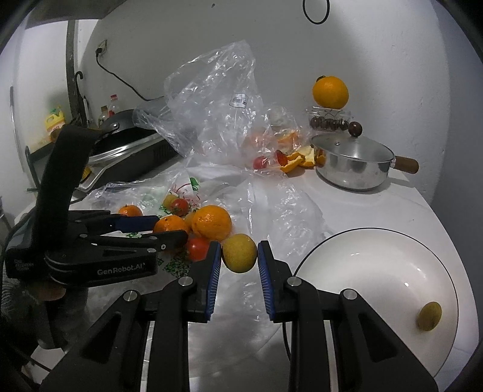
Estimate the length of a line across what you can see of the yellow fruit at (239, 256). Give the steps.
True span: about 2.6 cm
Opposite edges: (239, 233), (239, 273)
Span in pixels = 273 - 233 = 40 px
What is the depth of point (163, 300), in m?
0.063
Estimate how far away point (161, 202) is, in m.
0.276
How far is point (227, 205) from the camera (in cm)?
23.4
